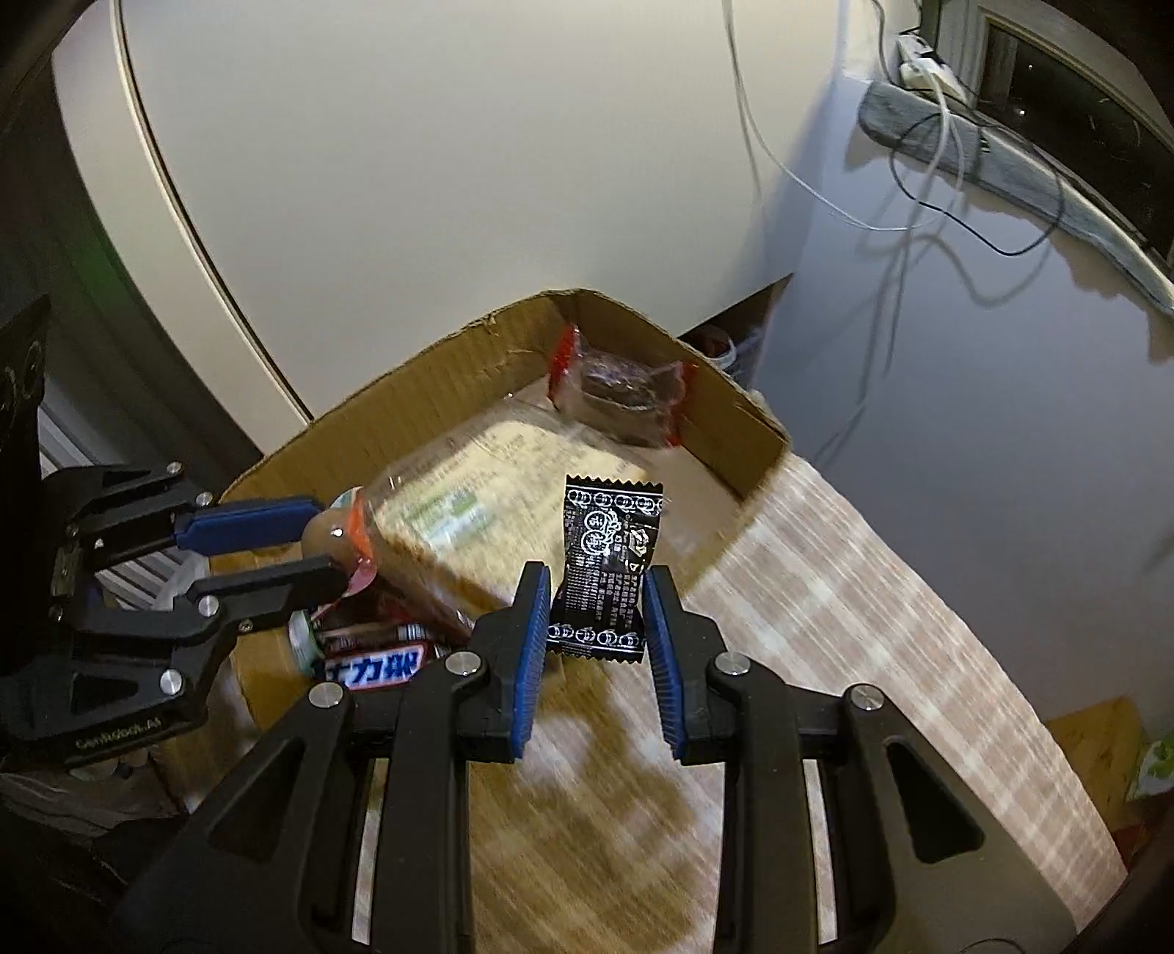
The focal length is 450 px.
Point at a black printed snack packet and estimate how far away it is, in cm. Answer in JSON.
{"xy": [609, 518], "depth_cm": 12.6}
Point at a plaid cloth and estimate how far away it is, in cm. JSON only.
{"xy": [596, 839], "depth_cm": 14.8}
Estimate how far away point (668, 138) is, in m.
0.296
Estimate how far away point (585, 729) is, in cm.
17.9
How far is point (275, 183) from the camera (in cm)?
15.7
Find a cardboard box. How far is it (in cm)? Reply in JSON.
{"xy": [495, 356], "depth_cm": 26.2}
